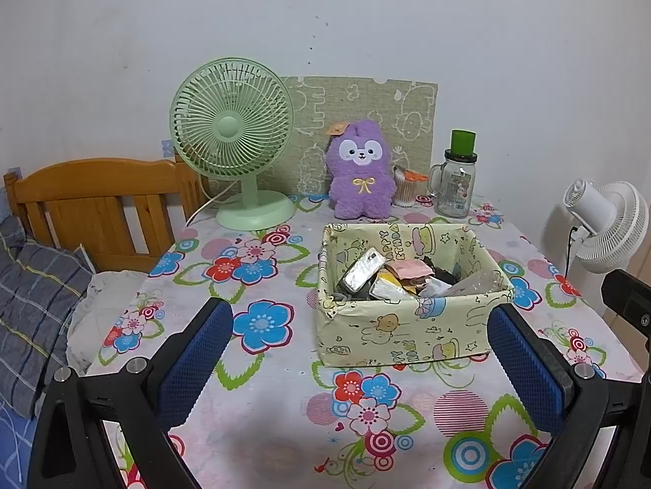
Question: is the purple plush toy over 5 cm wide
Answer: yes

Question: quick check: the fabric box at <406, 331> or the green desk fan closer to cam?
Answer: the fabric box

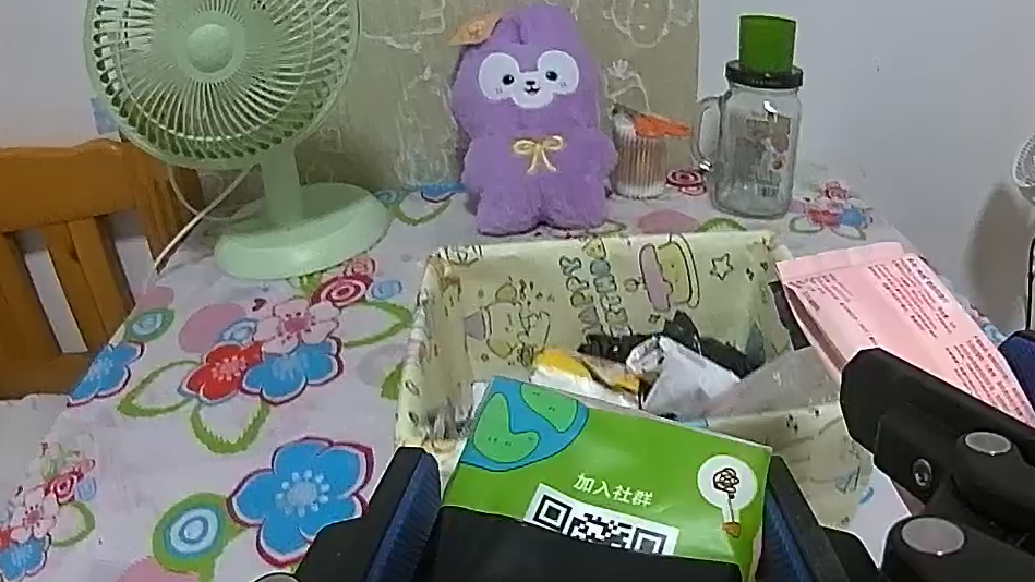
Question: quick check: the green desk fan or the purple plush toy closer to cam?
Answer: the green desk fan

